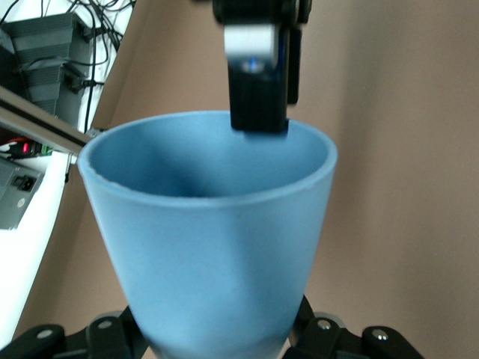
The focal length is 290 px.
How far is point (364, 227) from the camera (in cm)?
45.4
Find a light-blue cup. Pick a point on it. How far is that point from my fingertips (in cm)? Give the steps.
Where the fingertips would meet: pixel (223, 292), depth ≈ 16.4 cm
Light-blue cup: pixel (208, 209), depth ≈ 6.5 cm
Forward = object depth - fingertip depth = 6.5 - 16.4 = -9.9 cm
Right of the fingertips ≈ 0.3 cm
Down from the fingertips ≈ -5.6 cm
Distance = √(forward² + right² + down²) = √((-9.9)² + 0.3² + (-5.6)²) = 11.4 cm
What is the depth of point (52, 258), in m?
0.533
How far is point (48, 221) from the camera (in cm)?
55.5
